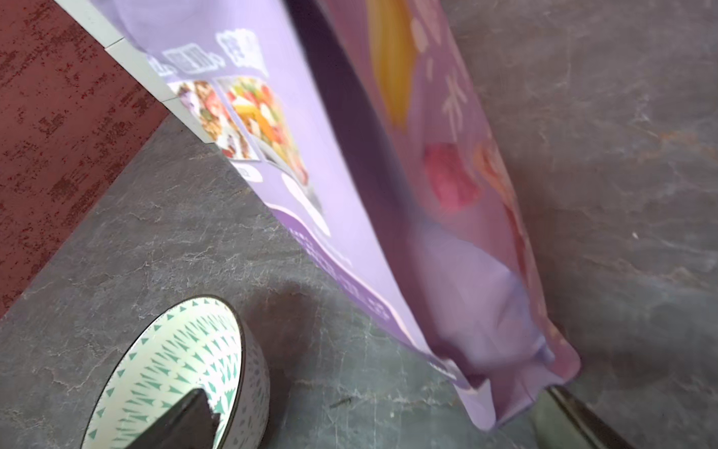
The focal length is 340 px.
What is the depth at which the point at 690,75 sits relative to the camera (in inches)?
8.10

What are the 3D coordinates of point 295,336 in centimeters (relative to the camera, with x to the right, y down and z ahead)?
(-4.5, 7.5, 25.1)

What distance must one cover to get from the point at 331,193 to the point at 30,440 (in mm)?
440

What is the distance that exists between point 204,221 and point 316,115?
0.37m

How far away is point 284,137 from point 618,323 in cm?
17.6

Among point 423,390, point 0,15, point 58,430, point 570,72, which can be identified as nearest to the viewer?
point 423,390

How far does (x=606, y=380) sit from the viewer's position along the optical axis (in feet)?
0.51

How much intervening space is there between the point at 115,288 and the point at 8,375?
0.522ft

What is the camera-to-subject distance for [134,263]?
1.395ft

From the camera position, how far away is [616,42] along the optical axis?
0.810ft

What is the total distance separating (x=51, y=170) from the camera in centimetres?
60.2

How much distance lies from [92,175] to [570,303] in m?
0.78

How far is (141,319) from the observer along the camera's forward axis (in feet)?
1.17

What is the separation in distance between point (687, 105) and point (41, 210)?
0.84 metres

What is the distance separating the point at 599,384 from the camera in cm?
15.4

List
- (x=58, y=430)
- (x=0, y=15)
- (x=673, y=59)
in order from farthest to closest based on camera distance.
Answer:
(x=0, y=15)
(x=58, y=430)
(x=673, y=59)

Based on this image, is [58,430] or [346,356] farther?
[58,430]

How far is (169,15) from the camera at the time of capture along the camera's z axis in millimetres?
78

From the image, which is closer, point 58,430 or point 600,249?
point 600,249

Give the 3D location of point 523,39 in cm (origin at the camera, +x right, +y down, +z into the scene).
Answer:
(14.9, -15.6, 29.8)

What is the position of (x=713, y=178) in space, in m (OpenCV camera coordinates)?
(0.187, -0.023, 0.173)

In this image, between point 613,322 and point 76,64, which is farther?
point 76,64

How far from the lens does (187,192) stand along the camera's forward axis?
0.46 metres
